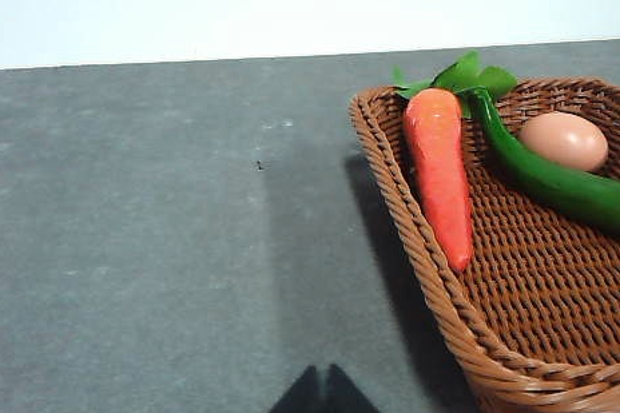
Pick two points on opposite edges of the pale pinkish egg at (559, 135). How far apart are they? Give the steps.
Actual span ~ 5.7 cm
Opposite edges: (529, 120), (605, 158)
Span in the image = sqrt((605 - 529)**2 + (158 - 120)**2) = 85 px
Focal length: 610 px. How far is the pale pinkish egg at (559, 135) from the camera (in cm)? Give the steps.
Depth = focal length * actual span / span in the image = 610 * 5.7 / 85 = 40.9 cm
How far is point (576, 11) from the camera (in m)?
0.740
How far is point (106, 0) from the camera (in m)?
0.657
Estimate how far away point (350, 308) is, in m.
0.332
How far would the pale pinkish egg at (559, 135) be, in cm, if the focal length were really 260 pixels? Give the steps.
Depth = focal length * actual span / span in the image = 260 * 5.7 / 85 = 17.4 cm
